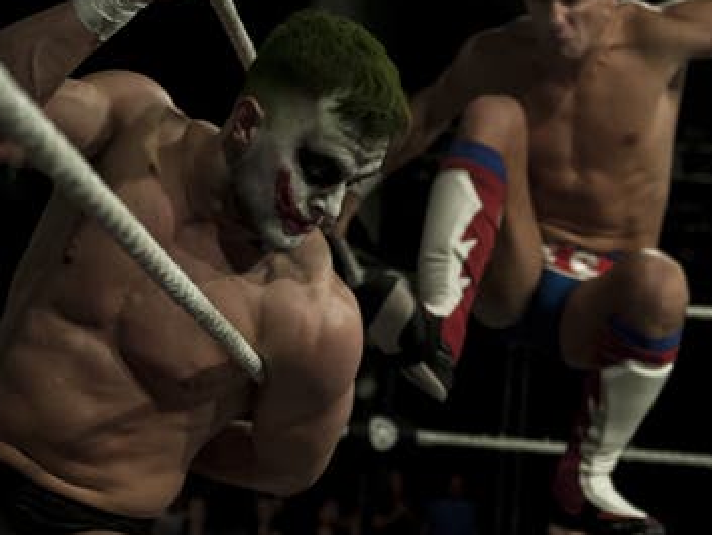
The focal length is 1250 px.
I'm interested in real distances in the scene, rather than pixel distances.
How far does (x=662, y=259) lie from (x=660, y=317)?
0.31 ft

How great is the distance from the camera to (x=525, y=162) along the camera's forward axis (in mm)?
2109

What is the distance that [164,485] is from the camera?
1469mm

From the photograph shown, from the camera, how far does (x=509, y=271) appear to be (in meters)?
2.14

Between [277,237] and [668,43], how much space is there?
1.00m

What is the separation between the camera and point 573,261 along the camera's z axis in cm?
217

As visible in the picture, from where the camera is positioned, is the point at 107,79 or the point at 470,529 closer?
the point at 107,79

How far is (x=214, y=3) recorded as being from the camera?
1.47 metres

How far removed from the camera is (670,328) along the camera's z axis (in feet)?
6.71

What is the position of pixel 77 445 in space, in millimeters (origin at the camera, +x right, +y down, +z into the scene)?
(-310, 198, 1401)

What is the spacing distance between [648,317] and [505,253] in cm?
26

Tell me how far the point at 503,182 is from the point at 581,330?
0.33 meters

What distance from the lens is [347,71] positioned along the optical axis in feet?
4.47

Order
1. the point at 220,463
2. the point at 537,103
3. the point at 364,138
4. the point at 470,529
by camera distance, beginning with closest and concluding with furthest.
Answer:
the point at 364,138
the point at 220,463
the point at 537,103
the point at 470,529

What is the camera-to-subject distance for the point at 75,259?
55.6 inches

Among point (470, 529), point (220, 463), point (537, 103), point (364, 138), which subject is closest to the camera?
point (364, 138)

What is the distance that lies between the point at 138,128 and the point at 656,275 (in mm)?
927

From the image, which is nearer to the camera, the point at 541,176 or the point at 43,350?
the point at 43,350

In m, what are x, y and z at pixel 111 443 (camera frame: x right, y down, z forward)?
(-0.28, 0.20, 1.42)

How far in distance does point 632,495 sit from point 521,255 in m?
6.67

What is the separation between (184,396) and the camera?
145 centimetres

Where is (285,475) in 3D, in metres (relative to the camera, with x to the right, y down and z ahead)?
(-0.09, 0.26, 1.60)

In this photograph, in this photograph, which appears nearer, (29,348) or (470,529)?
(29,348)
